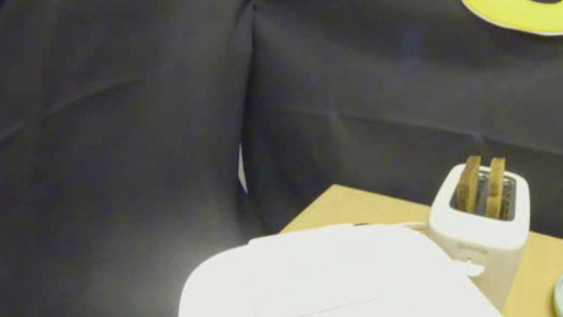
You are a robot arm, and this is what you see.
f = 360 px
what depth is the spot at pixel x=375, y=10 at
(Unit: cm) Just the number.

71

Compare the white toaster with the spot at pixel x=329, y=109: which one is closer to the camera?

white toaster

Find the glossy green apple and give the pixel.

not found

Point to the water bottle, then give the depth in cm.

not in the image

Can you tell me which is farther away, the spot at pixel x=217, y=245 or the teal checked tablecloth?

teal checked tablecloth not found

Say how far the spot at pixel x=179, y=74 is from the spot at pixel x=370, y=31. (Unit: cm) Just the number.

44

